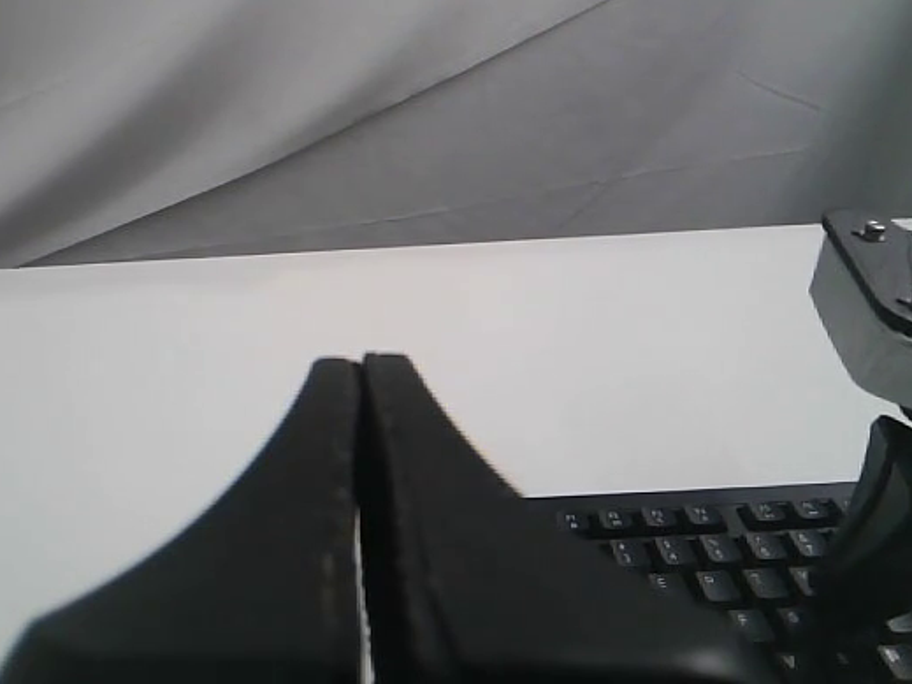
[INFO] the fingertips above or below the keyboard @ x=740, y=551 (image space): above
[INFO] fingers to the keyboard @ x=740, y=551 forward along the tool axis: 106 millimetres
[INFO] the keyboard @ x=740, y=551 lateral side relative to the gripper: right
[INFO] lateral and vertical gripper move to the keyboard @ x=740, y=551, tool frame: right 112 millimetres, down 109 millimetres
